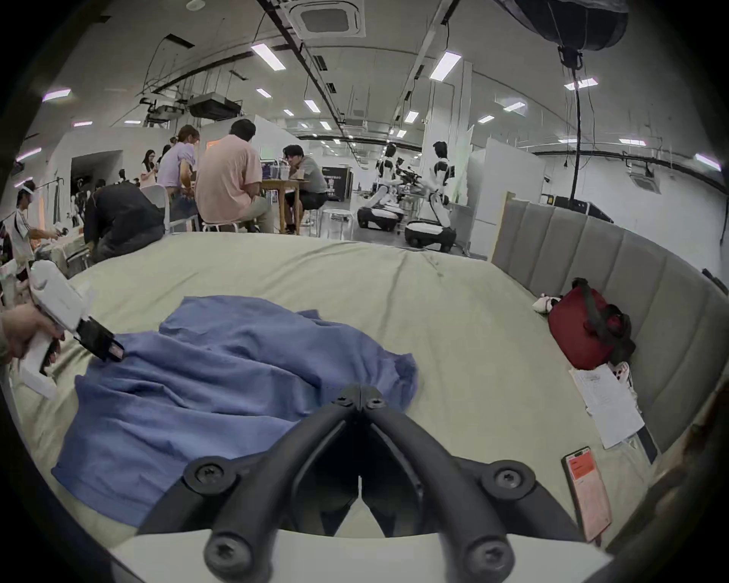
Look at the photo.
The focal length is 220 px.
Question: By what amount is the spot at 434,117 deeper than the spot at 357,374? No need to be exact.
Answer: 4.0 m

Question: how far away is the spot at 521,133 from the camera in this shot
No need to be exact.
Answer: 4.5 m

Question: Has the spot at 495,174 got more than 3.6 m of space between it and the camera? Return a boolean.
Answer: false

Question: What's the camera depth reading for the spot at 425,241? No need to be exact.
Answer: 2.8 m

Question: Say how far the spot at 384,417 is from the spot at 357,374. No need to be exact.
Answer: 0.2 m

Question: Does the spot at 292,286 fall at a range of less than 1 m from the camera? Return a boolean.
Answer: true

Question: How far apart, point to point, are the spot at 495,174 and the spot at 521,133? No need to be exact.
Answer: 5.3 m

